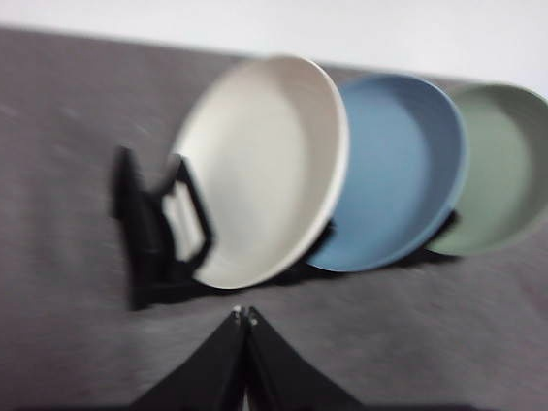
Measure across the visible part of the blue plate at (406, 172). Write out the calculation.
Actual span ~ 18.1 cm
Edges: (377, 266), (412, 78)
Apparent span = sqrt((412 - 377)**2 + (266 - 78)**2) = 191 px
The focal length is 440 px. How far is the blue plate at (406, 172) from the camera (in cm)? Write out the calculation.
Distance = focal length * actual span / apparent span = 440 * 18.1 / 191 = 41.7 cm
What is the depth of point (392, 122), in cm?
43.9
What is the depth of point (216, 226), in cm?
41.5
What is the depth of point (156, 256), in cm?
32.7
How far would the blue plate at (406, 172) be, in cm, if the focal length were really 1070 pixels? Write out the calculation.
Distance = focal length * actual span / apparent span = 1070 * 18.1 / 191 = 101.4 cm
